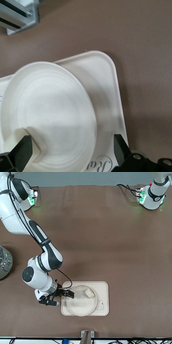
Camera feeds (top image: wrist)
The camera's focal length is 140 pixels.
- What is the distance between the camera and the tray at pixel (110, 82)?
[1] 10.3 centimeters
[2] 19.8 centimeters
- [2] 19.8 centimeters
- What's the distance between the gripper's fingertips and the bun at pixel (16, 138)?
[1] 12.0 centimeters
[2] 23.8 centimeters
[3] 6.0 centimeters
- [1] 12.0 centimeters
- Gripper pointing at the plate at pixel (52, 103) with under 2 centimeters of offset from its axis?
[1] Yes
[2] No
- [2] No
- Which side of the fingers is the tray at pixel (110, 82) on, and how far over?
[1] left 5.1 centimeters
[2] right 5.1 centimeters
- [2] right 5.1 centimeters
